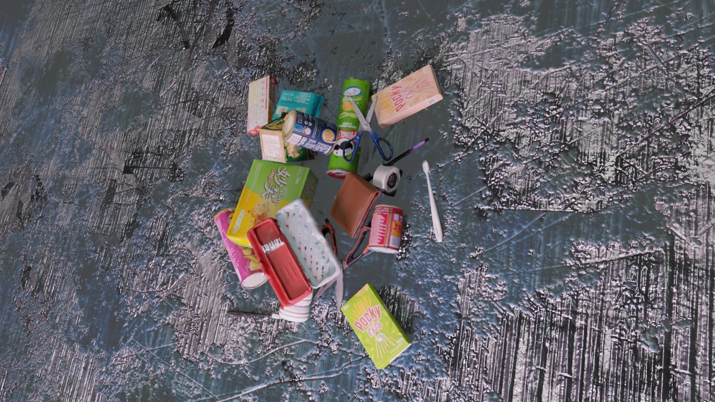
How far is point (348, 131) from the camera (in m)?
1.17
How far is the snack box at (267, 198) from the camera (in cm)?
122.5
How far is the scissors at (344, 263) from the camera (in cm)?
115.4
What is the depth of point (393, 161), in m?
1.14
